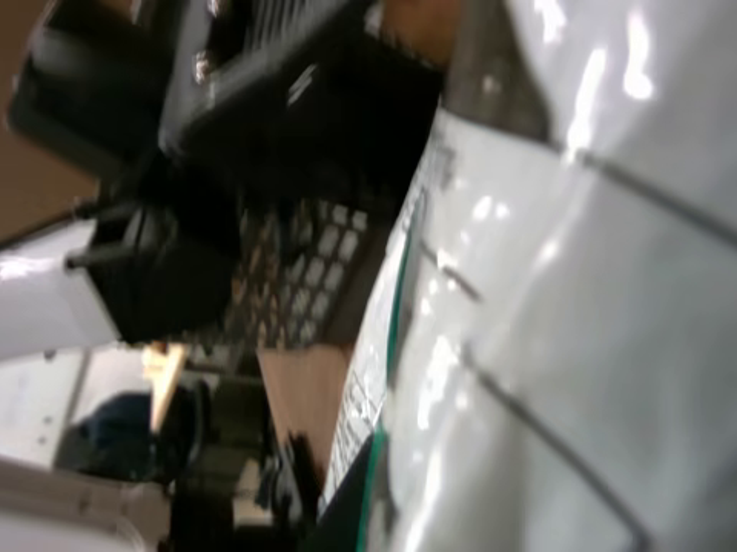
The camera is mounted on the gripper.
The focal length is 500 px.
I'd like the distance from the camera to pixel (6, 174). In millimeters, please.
~820 millimetres
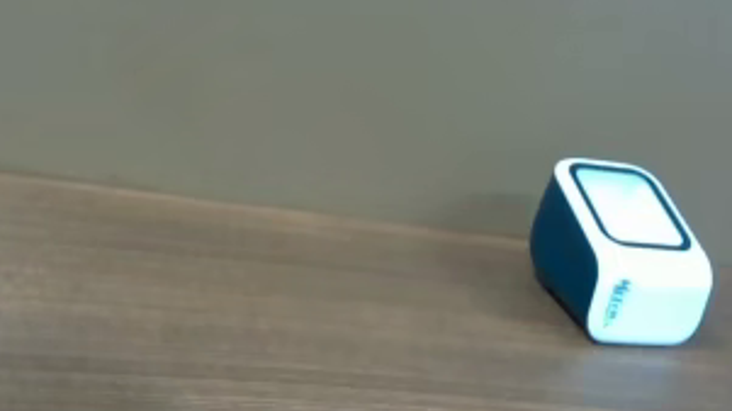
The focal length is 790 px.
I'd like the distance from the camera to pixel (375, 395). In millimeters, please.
~430 millimetres
